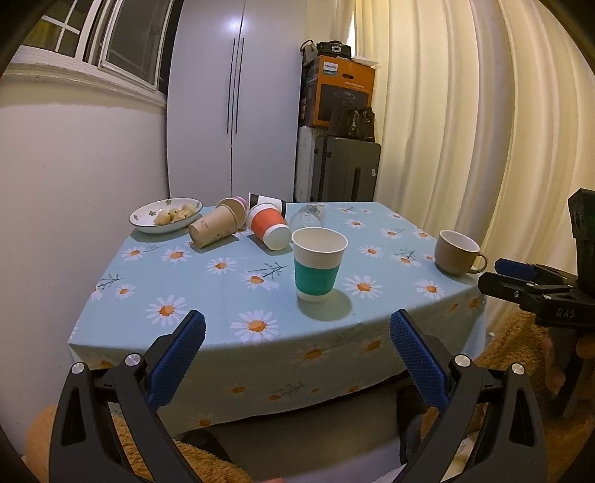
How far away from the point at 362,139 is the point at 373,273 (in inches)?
46.53

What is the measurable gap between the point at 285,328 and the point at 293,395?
173mm

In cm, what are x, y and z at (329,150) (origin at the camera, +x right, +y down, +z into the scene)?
(19.0, -60.8, 132.3)

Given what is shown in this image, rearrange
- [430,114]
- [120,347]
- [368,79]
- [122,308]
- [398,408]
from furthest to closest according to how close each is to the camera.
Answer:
[368,79] > [430,114] > [398,408] > [122,308] > [120,347]

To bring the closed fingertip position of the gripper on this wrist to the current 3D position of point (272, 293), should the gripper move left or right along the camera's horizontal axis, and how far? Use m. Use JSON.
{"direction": "left", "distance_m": 0.038}

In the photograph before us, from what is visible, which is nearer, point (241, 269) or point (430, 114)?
point (241, 269)

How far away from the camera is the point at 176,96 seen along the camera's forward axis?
1216mm

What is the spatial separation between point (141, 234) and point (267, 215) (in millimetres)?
322

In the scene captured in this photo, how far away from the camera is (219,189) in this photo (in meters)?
1.674

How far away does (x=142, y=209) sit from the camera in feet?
1.748

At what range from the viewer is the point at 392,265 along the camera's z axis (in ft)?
1.420

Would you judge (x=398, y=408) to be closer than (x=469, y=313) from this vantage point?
No

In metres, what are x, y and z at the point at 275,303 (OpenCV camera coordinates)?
(-0.032, 0.078, 0.319)

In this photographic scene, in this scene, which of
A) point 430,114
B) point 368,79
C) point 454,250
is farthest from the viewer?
point 368,79

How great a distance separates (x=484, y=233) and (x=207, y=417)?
3.664 ft

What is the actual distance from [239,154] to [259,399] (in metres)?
1.638

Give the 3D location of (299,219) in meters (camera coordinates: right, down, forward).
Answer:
(0.003, -0.067, 0.522)

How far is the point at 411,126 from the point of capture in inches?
43.46

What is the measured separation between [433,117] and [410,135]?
0.207 m

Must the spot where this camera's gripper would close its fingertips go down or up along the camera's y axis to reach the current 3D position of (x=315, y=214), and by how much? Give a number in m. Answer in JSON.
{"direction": "up", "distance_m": 0.110}

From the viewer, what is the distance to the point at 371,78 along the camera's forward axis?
1246 mm

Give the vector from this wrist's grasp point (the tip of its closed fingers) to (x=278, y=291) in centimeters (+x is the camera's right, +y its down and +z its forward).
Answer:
(-3.0, 3.1, 21.3)

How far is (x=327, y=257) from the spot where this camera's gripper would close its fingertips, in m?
0.155

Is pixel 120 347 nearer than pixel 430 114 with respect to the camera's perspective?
Yes

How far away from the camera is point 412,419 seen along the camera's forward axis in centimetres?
42.4

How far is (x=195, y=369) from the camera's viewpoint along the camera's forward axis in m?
0.238

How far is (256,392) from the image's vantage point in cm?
30.7
